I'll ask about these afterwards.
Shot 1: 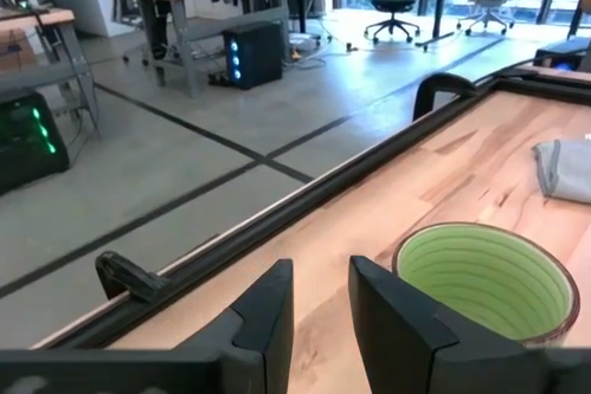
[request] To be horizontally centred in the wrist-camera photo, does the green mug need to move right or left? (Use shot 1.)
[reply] left
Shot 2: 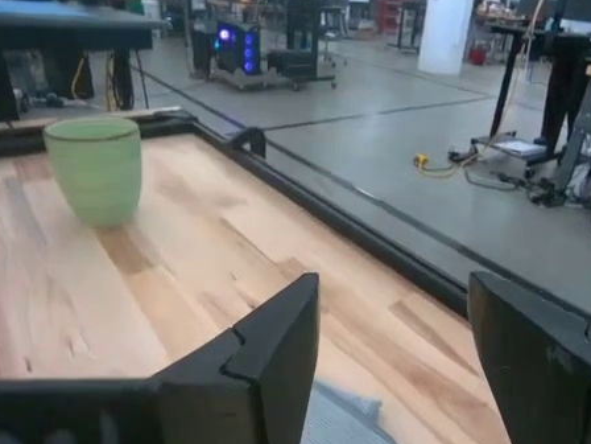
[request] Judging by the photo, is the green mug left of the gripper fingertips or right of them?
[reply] left
